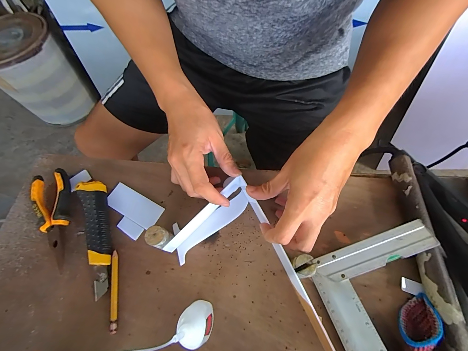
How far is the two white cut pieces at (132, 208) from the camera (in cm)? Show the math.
Edge pixels: (109, 194), (154, 225)
True size across the line of sight ≈ 8.4 cm
Apparent size = √((154 - 109)² + (225 - 194)²) = 55 px
Focal length ≈ 220 px
Depth = focal length × true size / apparent size = 220 × 8.4 / 55 = 33.6 cm
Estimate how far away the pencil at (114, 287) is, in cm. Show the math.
Edge pixels: (115, 250), (113, 334)
True size across the line of sight ≈ 11.0 cm
Apparent size = √((115 - 113)² + (334 - 250)²) = 84 px
Depth = focal length × true size / apparent size = 220 × 11.0 / 84 = 28.8 cm
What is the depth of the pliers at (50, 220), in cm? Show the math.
Edge pixels: (60, 168), (60, 272)
True size across the line of sight ≈ 15.4 cm
Apparent size = 272 - 168 = 104 px
Depth = focal length × true size / apparent size = 220 × 15.4 / 104 = 32.6 cm
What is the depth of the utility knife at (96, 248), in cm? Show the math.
Edge pixels: (83, 182), (104, 294)
True size across the line of sight ≈ 16.3 cm
Apparent size = √((104 - 83)² + (294 - 182)²) = 114 px
Depth = focal length × true size / apparent size = 220 × 16.3 / 114 = 31.5 cm
